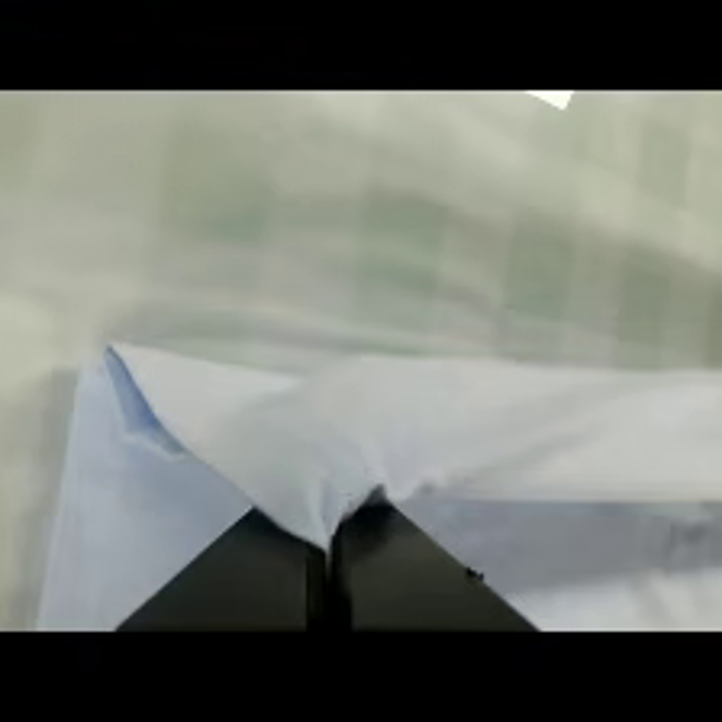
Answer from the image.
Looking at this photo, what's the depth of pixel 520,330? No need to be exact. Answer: 0.31m.
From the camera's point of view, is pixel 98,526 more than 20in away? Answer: No.
